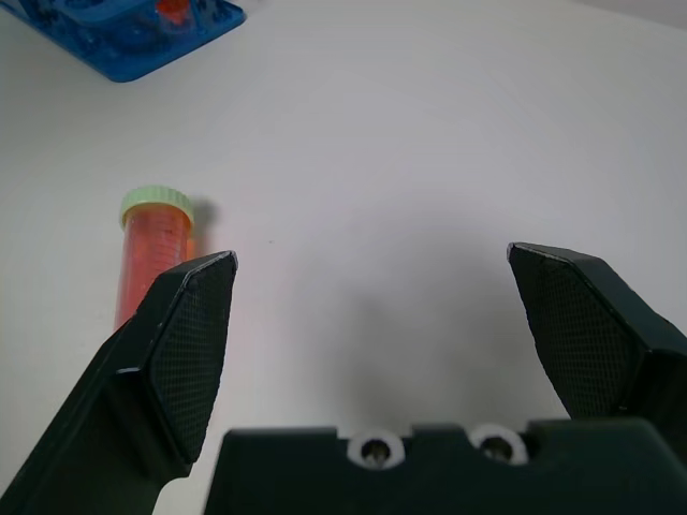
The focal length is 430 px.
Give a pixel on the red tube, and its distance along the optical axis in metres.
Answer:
[149,252], 0.187 metres

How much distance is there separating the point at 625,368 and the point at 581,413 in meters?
0.015

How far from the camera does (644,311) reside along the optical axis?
6.4 cm

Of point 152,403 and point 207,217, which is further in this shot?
point 207,217

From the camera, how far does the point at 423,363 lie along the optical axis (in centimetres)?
16.4

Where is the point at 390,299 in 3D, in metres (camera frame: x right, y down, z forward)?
(0.022, 0.018, 0.181)

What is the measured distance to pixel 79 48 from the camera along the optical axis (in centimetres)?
31.8

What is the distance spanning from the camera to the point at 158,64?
32.0cm

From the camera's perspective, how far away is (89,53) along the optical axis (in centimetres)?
31.7

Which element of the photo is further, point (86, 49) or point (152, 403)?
point (86, 49)

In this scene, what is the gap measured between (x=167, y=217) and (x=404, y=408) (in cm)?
13.7

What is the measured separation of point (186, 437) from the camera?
0.069m

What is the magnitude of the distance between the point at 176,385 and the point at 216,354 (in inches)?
0.72

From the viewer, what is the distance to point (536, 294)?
90 millimetres

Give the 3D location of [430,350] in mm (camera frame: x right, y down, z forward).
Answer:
(36, 37, 166)

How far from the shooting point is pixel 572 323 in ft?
0.246

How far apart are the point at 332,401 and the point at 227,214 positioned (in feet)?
0.356

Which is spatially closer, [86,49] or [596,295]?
[596,295]
